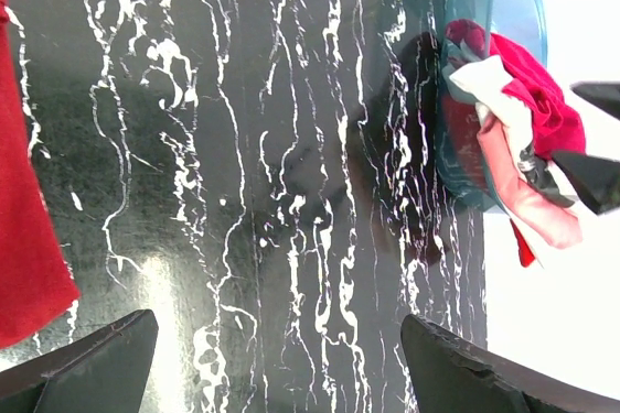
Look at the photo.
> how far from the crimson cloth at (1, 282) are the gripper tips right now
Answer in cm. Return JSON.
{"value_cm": 12.2}
